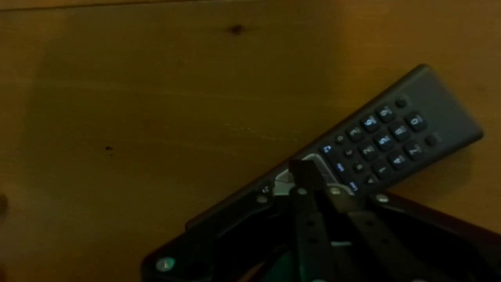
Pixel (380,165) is 2.7cm above the table.
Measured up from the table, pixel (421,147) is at 2.5cm.
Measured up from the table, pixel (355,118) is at 2.4cm.
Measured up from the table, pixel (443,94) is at 2.4cm.
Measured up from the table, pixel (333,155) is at 2.7cm.
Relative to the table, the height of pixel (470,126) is 2.4cm.
